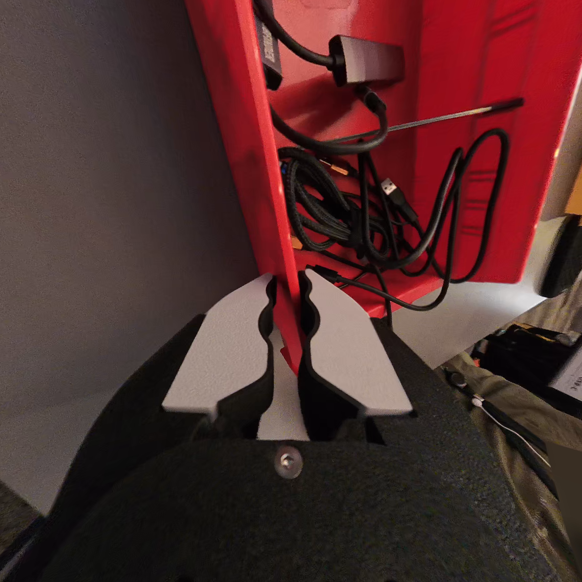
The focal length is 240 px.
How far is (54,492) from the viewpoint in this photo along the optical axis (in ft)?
0.642

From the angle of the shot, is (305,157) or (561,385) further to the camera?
(561,385)

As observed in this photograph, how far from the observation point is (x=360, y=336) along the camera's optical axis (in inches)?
3.37

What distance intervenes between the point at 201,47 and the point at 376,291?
0.608 ft

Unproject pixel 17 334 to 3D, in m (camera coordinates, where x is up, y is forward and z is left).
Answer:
(-0.027, 0.151, 0.169)

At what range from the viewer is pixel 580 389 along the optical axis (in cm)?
72.6

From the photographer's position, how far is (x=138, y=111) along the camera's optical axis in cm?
14.1

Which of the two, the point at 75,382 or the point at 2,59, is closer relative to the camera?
the point at 2,59

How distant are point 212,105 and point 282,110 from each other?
0.047m

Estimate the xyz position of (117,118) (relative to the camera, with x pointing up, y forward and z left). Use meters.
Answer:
(0.097, 0.138, 0.098)

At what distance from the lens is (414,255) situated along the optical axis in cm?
15.8

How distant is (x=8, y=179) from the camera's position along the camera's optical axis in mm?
127

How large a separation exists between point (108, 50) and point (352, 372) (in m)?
0.196

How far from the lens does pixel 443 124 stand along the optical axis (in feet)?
0.697

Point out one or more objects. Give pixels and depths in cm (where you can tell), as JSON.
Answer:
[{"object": "white table", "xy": [472, 315], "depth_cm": 42.5}, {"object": "grey hub", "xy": [368, 59], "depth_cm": 16.9}, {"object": "red bin", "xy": [239, 126]}, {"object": "black usb-c plug", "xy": [327, 272]}]

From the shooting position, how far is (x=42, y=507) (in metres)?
0.195

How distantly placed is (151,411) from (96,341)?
15.0 cm

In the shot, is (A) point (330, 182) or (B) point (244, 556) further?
(A) point (330, 182)
